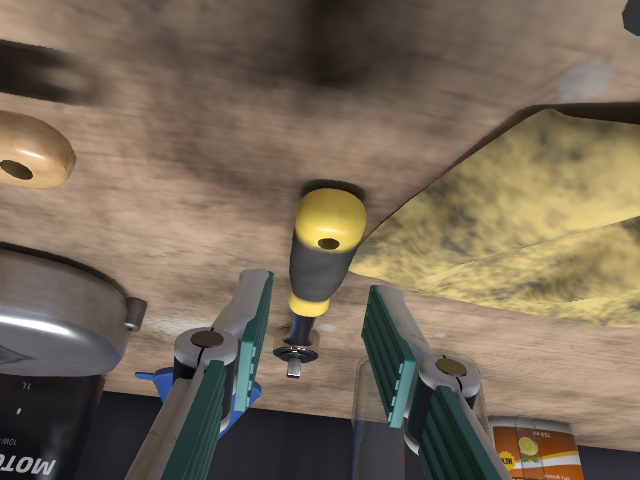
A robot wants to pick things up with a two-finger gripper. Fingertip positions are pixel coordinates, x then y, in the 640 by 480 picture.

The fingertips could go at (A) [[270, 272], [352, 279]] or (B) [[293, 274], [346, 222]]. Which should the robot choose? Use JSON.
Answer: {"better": "A", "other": "too_narrow"}

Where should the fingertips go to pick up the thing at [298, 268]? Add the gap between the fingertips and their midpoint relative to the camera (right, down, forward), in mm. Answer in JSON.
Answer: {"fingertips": [[269, 245], [368, 258]], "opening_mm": 50, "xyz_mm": [0, 6, 223]}

